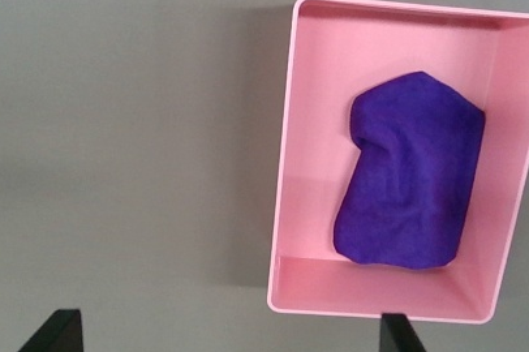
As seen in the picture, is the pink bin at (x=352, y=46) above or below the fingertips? above
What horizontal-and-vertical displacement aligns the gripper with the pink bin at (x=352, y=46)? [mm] 104 to the right; 116 up
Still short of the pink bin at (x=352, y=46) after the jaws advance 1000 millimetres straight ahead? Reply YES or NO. NO
